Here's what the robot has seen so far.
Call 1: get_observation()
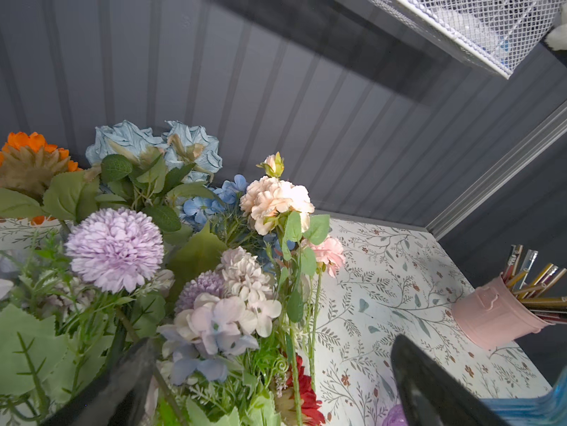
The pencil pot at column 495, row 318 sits 45.2 cm from the camera.
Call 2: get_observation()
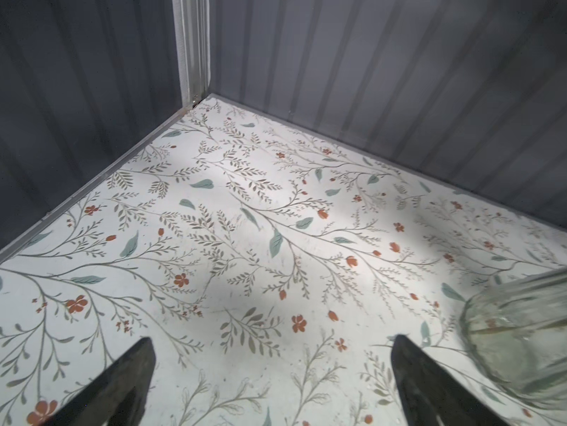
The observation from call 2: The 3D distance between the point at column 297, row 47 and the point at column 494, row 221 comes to 43.8 cm.
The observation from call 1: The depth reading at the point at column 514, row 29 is 30.1 cm.
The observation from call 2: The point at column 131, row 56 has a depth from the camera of 34.2 cm.
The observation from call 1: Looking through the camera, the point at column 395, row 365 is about 9.2 cm away.
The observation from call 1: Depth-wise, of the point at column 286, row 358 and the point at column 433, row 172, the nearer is the point at column 286, row 358.
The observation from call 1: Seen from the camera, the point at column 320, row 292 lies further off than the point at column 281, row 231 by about 11.7 cm.
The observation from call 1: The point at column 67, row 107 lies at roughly 33.8 cm from the camera.
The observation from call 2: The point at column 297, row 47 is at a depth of 42.1 cm.
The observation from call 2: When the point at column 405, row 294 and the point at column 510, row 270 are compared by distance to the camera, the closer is the point at column 405, row 294.
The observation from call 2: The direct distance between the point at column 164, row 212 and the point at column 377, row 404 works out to 29.1 cm.
